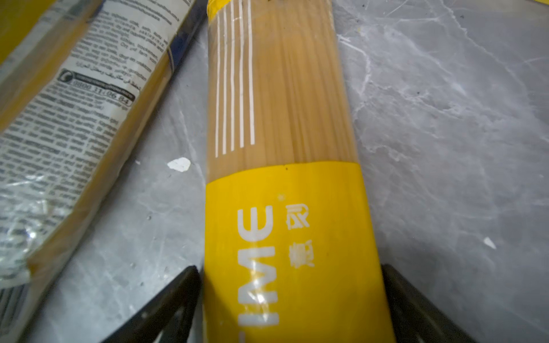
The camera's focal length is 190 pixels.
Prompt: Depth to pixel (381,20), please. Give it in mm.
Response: Roughly 146 mm.

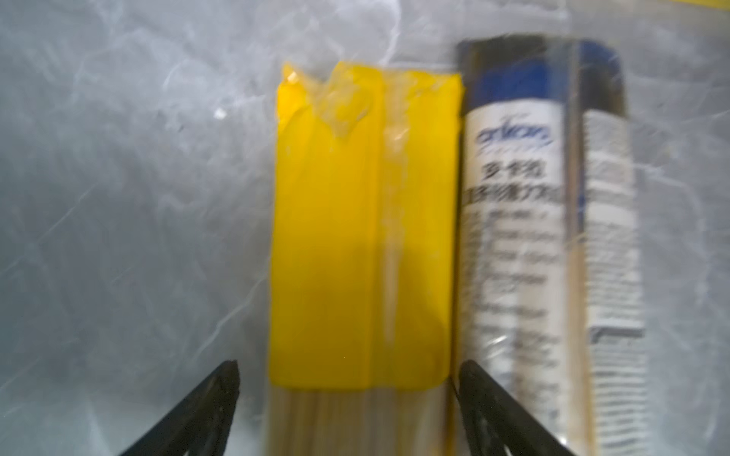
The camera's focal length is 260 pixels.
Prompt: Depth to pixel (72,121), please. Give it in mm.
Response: Roughly 131 mm.

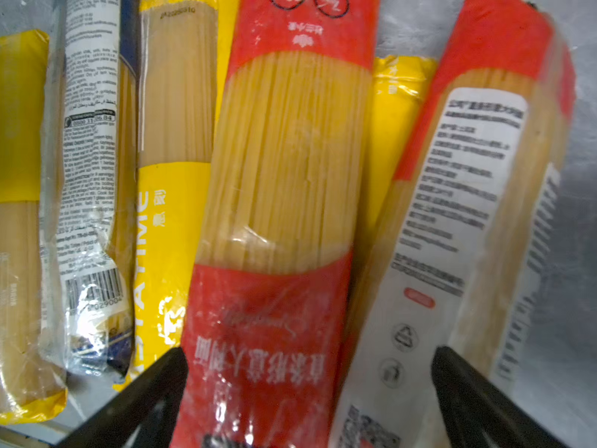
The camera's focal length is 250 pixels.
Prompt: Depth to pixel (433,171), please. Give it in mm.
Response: Roughly 118 mm.

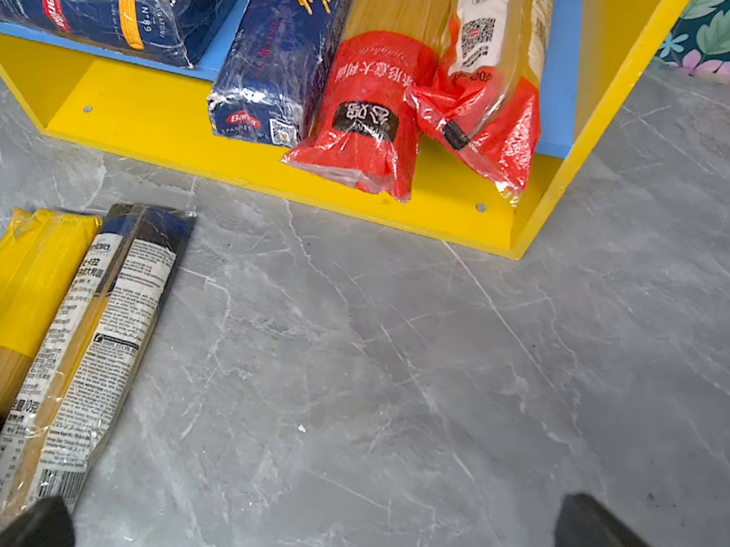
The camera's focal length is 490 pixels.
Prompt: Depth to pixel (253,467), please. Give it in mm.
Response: Roughly 370 mm.

